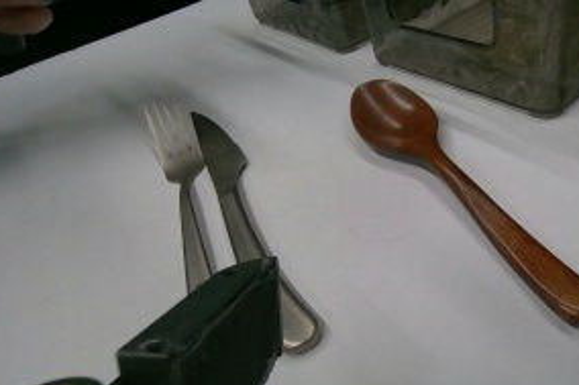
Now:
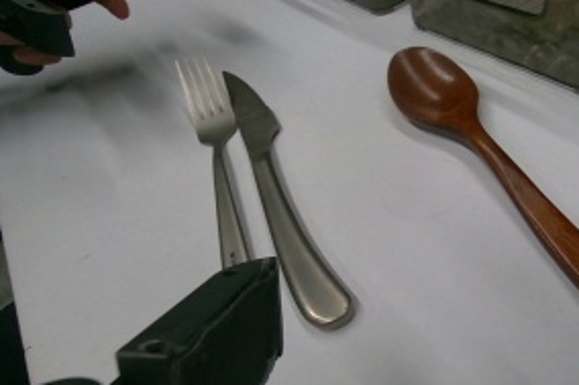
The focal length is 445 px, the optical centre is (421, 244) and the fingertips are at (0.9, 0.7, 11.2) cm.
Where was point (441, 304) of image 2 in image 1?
[407, 321]
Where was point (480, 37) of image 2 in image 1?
[438, 69]
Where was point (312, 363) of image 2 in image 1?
out of view
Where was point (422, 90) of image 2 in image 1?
[384, 119]
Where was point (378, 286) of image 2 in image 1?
[345, 308]
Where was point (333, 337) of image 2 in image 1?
[300, 360]
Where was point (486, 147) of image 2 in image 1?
[446, 169]
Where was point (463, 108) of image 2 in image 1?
[424, 135]
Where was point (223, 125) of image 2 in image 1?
[190, 162]
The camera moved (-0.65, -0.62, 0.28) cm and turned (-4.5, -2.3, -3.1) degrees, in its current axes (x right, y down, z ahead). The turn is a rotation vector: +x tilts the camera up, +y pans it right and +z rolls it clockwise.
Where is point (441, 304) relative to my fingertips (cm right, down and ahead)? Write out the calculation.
Same point in image 1: (407, 321)
Lens distortion: small
With the camera's turn undone = (407, 321) rotated by (4.5, 2.3, 3.1) degrees = (422, 285)
Shift in x = 422 − 441 = -19 px
Pixels from centre = 422 − 421 = 1 px
Depth = (focal length × move right − pixels from centre × move ahead) / shift = (445 × (-0.65) − 1 × 0.28) / (-19) = (-289.25 − 0.28) / (-19) = -289.53 / (-19) = 15.2 cm
Right of the camera = (x − centre x) × depth / focal length = (441 − 421) × 15.2 / 445 = 0.7 cm
Down from the camera = (y − centre y) × depth / focal length = (304 − 244) × 15.2 / 445 = 2.0 cm
Offset = (right, down, depth) − fingertips = (0.7, 2.0, 15.2) − (0.9, 0.7, 11.2) = (-0.2, 1.3, 4.0) cm
Would closing now pinch that exact spot? no
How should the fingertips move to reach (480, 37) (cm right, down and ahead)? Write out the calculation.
Same point in image 1: (438, 69)
Lens distortion: small
With the camera's turn undone = (438, 69) rotated by (4.5, 2.3, 3.1) degrees = (468, 28)
Shift in x = 468 − 480 = -12 px
Pixels from centre = 468 − 421 = 47 px
Depth = (focal length × move right − pixels from centre × move ahead) / shift = (445 × (-0.65) − 47 × 0.28) / (-12) = (-289.25 − 13.16) / (-12) = -302.41 / (-12) = 25.2 cm
Right of the camera = (x − centre x) × depth / focal length = (480 − 421) × 25.2 / 445 = 3.3 cm
Down from the camera = (y − centre y) × depth / focal length = (37 − 244) × 25.2 / 445 = -11.7 cm
Offset = (right, down, depth) − fingertips = (3.3, -11.7, 25.2) − (0.9, 0.7, 11.2) = (2.4, -12.4, 14.0) cm
Would closing now pinch that exact spot? no
